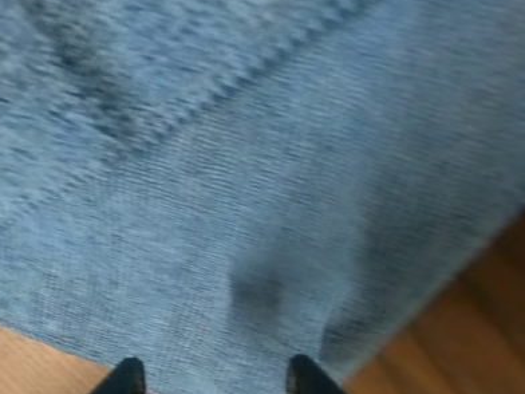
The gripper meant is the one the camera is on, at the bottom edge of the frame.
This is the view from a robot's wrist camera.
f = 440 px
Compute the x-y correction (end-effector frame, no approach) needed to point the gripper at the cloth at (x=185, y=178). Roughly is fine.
left by 1 cm; up by 4 cm
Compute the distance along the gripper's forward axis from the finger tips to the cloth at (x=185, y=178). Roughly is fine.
4 cm
